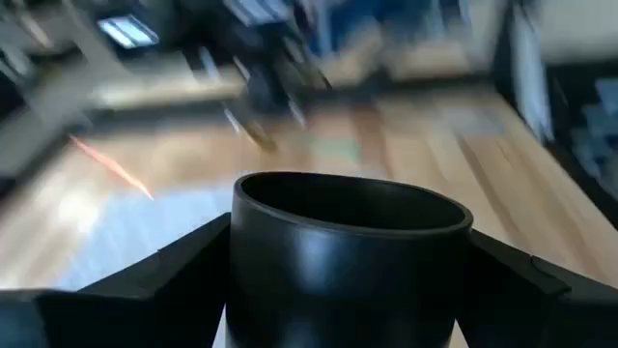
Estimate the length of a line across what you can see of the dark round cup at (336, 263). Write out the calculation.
Real size: about 5.8 cm
Edge pixels: (231, 258), (462, 270)
Apparent size = sqrt((462 - 231)^2 + (270 - 258)^2) = 231 px
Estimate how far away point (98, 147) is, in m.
0.535
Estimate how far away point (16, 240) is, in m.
0.387
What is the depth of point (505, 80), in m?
0.481
